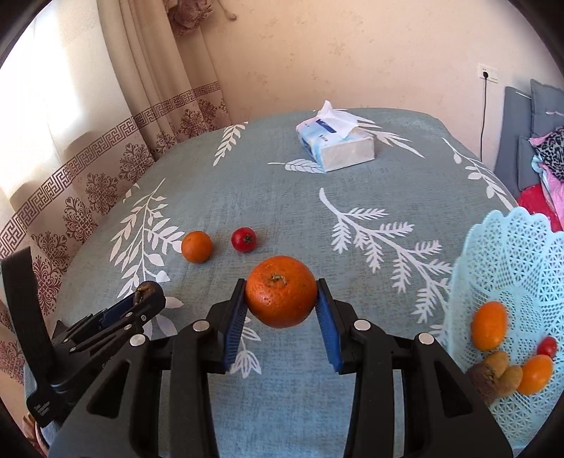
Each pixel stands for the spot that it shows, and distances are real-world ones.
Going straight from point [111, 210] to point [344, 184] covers 50 cm.
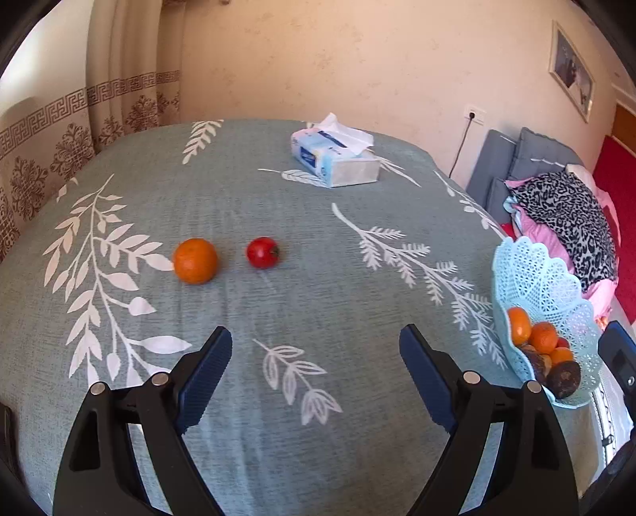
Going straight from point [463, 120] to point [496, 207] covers 55 cm.
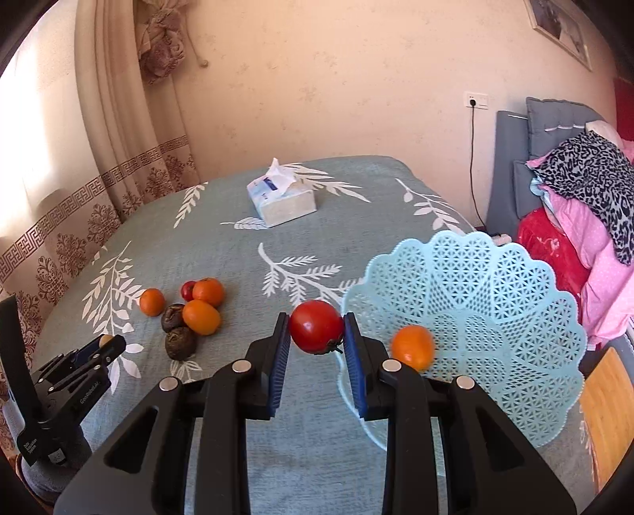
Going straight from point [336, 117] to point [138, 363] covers 116 cm.
